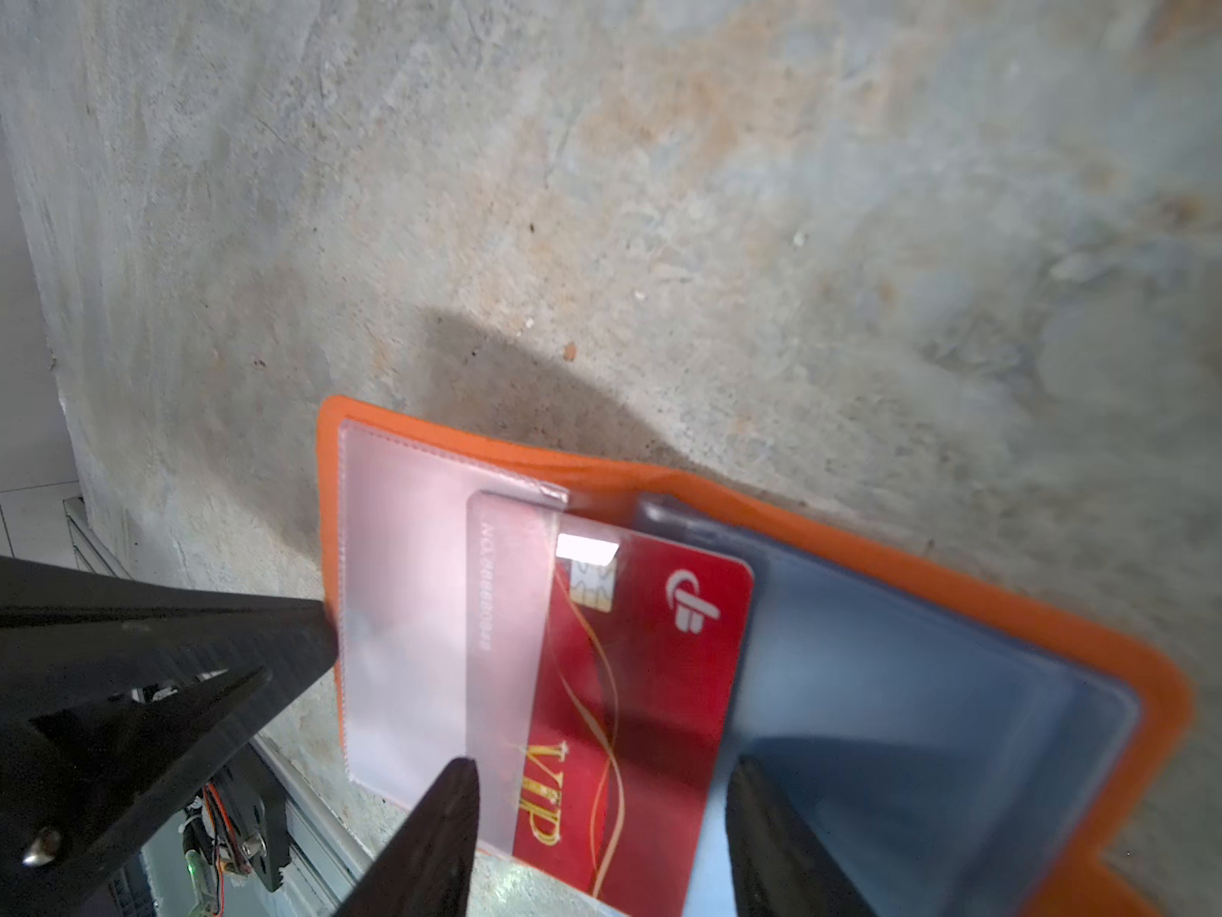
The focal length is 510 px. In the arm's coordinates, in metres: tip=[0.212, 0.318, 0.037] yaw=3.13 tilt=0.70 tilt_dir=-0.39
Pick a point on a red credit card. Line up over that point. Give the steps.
Red credit card: at (647, 609)
Going straight down, the gripper lands at: (615, 760)
Gap right in the image: about 0.007 m
Gap up in the image: about 0.031 m
Image right, in the arm's axes = (cos(yaw), sin(yaw)) = (cos(3.13), sin(3.13)) = (-1.000, 0.012)
Image up, in the arm's axes = (-sin(yaw), cos(yaw)) = (-0.012, -1.000)
Move = gap right * image right + gap up * image up = 0.007 * (-1.000, 0.012) + 0.031 * (-0.012, -1.000) = (-0.007, -0.031) m
Goal = tip + move = (0.212, 0.318) + (-0.007, -0.031) = (0.205, 0.287) m
Distance to move = sqrt((-0.007)^2 + (-0.031)^2) = 0.032 m
Lined up before the move (within 0.02 m)? 0.032 >= 0.02, so no
